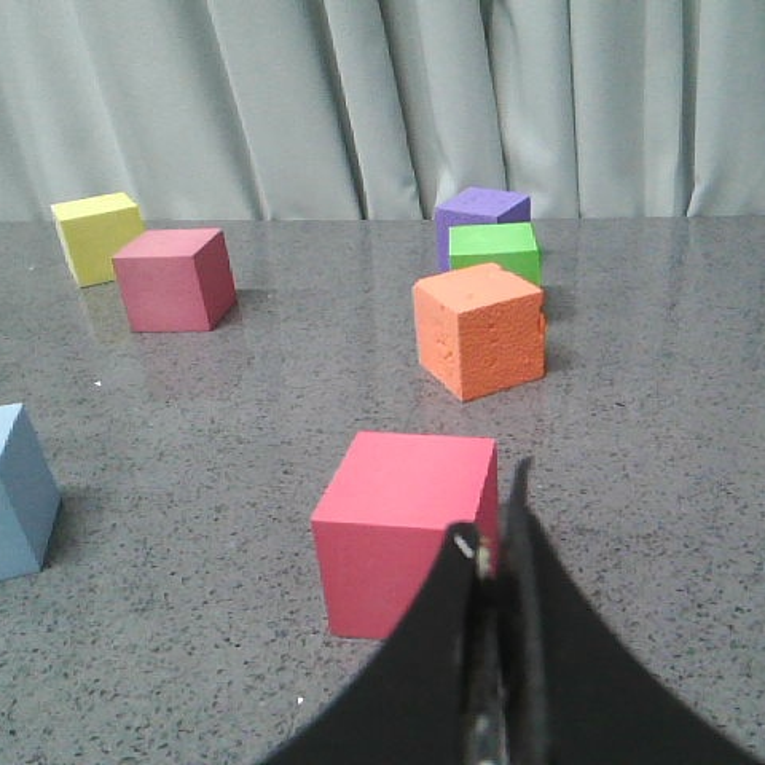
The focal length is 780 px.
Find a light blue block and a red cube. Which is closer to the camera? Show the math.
Light blue block: at (15, 485), depth: about 35.5 cm
Red cube: at (174, 274), depth: about 56.6 cm
Compare the depths: 35.5 < 56.6
Answer: light blue block
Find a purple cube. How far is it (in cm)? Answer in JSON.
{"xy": [475, 206], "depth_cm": 63.5}
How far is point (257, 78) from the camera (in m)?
0.746
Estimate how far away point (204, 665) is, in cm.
31.1
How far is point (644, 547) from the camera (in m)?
0.357
